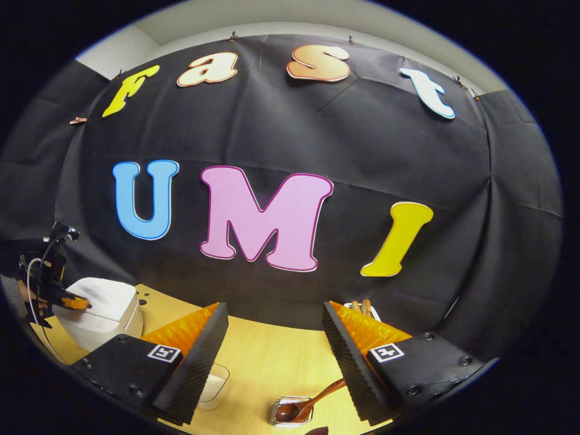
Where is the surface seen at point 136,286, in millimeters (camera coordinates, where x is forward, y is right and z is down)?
(700, -782, 404)

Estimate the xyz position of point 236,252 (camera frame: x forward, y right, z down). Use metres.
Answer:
(0.550, -0.158, 0.119)

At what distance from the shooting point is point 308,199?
1.638ft

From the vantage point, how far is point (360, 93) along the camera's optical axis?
440mm

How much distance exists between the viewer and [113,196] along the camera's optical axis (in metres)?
0.506

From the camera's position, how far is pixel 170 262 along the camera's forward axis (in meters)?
0.585

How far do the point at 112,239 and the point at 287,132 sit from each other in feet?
2.783

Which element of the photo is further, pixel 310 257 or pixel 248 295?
pixel 248 295

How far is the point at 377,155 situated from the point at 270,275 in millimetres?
510

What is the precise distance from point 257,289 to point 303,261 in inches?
7.89

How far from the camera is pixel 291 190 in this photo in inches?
19.56

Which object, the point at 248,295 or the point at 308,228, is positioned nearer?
the point at 308,228

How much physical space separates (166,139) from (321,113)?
0.478 m

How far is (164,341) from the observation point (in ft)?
0.223

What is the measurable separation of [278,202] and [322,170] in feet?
0.498

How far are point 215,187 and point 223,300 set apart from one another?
0.468 m

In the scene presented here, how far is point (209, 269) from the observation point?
1.902ft

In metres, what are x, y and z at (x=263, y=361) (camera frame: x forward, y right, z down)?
(0.433, -0.068, 0.500)

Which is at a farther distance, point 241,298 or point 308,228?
point 241,298

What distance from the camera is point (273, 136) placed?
1.567 feet

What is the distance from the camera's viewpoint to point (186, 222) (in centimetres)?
53.1
